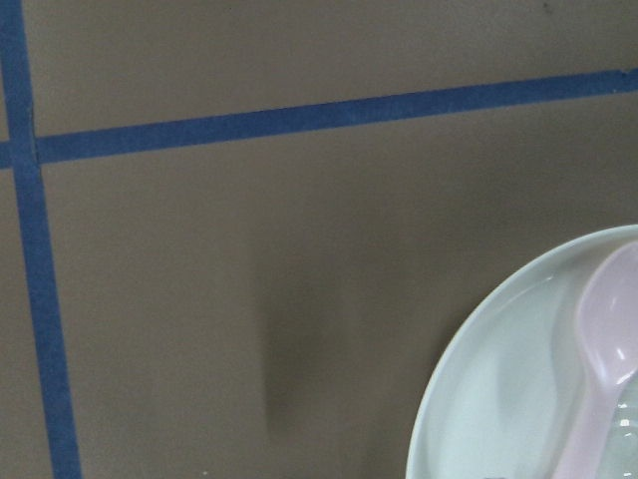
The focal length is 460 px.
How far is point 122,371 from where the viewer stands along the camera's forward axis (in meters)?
0.169

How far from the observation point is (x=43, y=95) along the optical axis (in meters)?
0.169

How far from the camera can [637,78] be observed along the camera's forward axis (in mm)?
186

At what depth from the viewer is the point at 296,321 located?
0.175 meters

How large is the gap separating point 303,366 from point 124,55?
13.4 cm

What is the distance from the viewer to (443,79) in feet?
0.594

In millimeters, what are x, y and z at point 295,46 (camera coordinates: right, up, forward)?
(-9, 75, 177)

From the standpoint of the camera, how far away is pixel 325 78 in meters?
0.177

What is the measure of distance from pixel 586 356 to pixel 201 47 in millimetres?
186

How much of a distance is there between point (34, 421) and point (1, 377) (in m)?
0.020

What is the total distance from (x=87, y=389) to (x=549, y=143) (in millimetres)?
199

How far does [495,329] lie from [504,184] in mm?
57

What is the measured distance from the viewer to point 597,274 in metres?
0.175

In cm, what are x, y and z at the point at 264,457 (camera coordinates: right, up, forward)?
(-2.0, -8.0, 17.3)

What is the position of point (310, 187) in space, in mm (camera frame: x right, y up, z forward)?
(-3, 21, 176)

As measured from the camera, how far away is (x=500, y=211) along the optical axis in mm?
182

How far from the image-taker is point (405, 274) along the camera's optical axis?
17.9 centimetres

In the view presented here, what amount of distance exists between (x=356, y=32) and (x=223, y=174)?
2.94 inches
